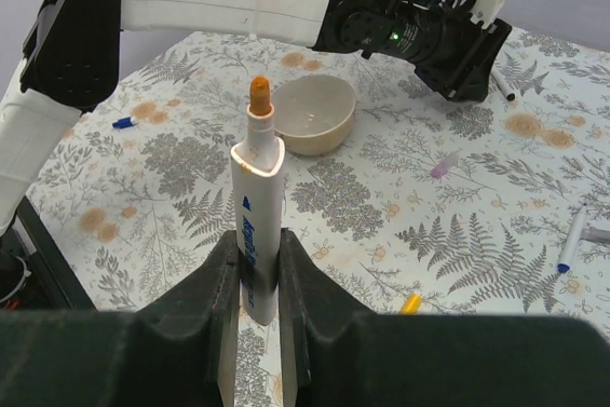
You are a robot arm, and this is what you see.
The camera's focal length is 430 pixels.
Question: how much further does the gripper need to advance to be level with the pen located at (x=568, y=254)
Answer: 5.2 inches

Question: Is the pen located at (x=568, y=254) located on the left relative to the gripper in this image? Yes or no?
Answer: no

